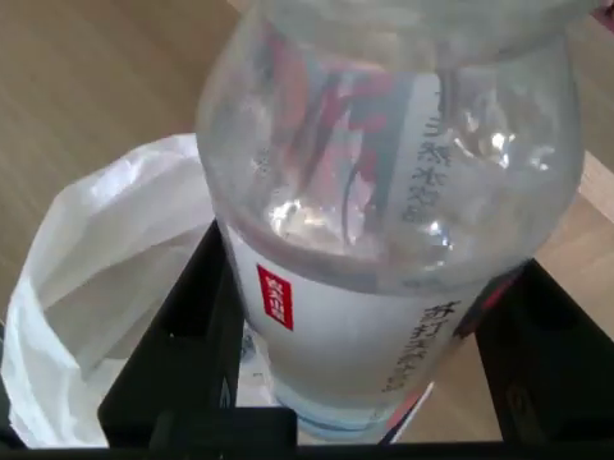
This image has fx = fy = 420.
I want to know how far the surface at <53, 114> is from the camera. 18.2 inches.
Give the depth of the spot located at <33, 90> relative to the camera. Close to 18.4 inches.
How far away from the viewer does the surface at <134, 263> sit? Estimated at 15.7 inches.
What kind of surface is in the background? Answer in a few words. A light brown, wood-look surface
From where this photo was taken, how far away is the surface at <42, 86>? Approximately 18.7 inches.
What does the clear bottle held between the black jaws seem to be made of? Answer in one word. Plastic
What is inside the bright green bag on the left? The bag on the left is white, not bright green, and no contents can be clearly seen in it.
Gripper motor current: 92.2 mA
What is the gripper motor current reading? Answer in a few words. 92.2 mA
